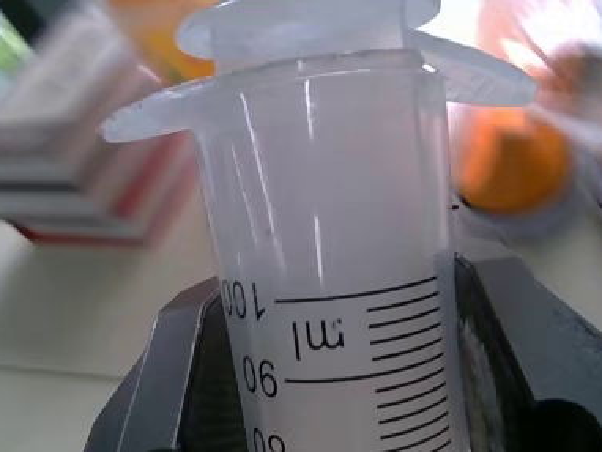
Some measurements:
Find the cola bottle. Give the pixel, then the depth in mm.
no cola bottle visible

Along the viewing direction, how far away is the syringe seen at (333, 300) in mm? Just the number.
76

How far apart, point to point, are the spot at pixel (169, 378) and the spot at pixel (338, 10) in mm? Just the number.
48

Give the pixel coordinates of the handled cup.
not in this picture

